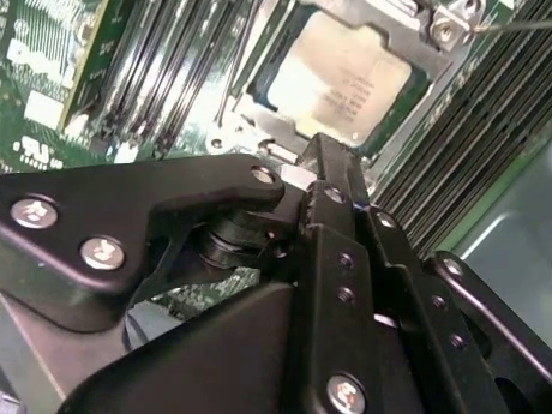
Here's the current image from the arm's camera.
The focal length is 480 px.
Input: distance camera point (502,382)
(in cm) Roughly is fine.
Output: 10 centimeters
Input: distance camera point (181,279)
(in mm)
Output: 104 millimeters
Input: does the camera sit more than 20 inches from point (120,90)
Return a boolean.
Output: false
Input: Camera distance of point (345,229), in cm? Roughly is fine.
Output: 11 centimeters
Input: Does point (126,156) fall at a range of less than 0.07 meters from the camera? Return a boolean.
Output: false
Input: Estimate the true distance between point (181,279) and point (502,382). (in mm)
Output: 73 millimeters
